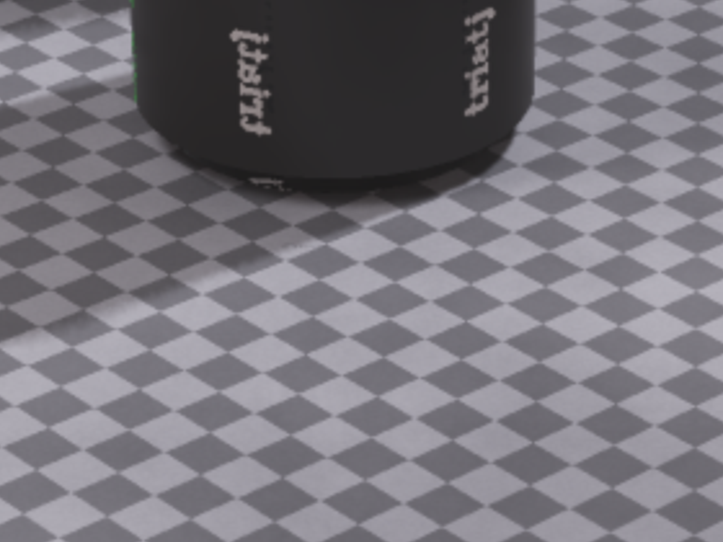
I want to know how far point [548, 380] is from point [401, 29]. I need it in millimeters. No need to be exact.
75 mm
Check whether the distance from the camera to point [639, 207] exceeds 460 mm. Return a boolean.
True
Find the distance between point [293, 429] and the camera. I need it in millimeters. No need to be exact.
609 mm
How far away from the viewer does point [401, 29] sit? I need it in millimeters. No need to be exact.
661 mm
Distance of point [548, 380] from the lens? I need it in millimeters. No need to be exact.
622 mm
Can you tell how far point [509, 47] is from the camera? I need it in millimeters. No need to be exact.
680 mm
How much distance separates the camera from point [703, 282]? I need it in millimeters. No need to be exact.
650 mm
